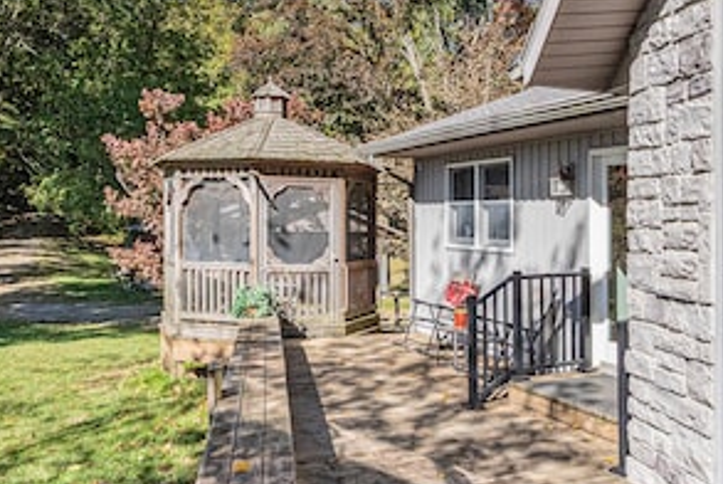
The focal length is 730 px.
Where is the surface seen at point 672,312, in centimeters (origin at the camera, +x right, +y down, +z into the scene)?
(177, 40, 401)

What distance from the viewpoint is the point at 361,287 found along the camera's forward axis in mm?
11618

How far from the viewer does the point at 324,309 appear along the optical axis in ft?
36.4

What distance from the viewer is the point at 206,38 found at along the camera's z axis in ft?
87.4

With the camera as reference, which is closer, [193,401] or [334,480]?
[334,480]

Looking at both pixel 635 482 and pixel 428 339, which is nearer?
pixel 635 482

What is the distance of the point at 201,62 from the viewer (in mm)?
25110

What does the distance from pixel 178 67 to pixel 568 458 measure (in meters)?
21.7

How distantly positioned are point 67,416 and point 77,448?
132cm

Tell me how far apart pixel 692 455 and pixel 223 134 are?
9646 mm

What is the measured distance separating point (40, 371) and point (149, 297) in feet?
30.2

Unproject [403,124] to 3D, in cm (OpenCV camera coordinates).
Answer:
(121, -321, 1987)

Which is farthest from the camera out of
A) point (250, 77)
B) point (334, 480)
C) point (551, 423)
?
point (250, 77)

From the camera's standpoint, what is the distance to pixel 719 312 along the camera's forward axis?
3.59m

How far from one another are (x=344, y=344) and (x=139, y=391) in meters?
2.76

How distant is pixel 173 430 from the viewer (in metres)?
8.03

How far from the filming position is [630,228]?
4.49 m

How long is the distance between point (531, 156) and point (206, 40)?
20.5 m

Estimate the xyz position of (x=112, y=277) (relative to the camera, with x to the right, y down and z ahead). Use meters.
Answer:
(-7.97, 1.15, 24.30)

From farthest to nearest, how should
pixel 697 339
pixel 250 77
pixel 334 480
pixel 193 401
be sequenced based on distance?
1. pixel 250 77
2. pixel 193 401
3. pixel 334 480
4. pixel 697 339

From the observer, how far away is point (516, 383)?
6547mm

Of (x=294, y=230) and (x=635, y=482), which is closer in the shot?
(x=635, y=482)

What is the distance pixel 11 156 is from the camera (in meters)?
28.6
